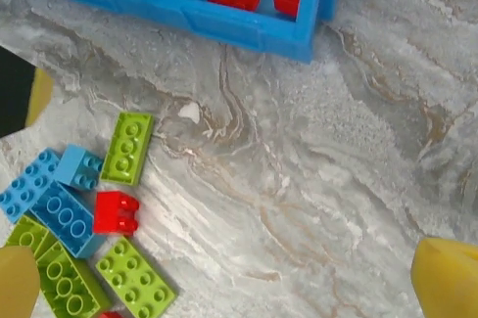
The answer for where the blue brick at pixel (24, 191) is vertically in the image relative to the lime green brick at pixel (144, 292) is up.
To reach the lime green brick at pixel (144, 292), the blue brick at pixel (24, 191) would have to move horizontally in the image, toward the right.
